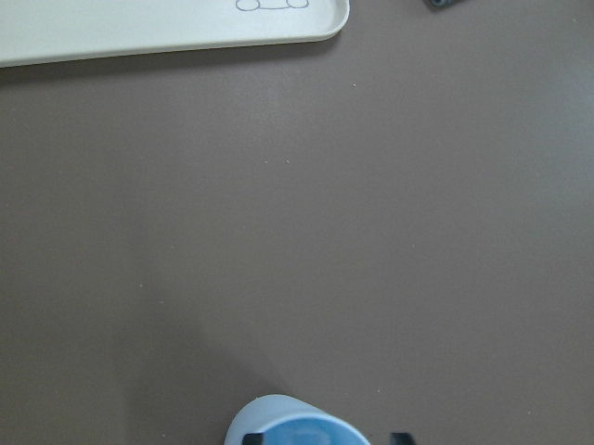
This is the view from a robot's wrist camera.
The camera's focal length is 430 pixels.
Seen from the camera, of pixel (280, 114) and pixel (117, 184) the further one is pixel (280, 114).
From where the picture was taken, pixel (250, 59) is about 32.2 cm away.
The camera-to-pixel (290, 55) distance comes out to 33.2 cm.
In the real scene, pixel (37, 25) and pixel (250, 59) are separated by 14.3 cm, point to point.
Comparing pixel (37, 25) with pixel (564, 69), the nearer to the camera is pixel (37, 25).
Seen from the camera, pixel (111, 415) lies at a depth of 24.3 cm.
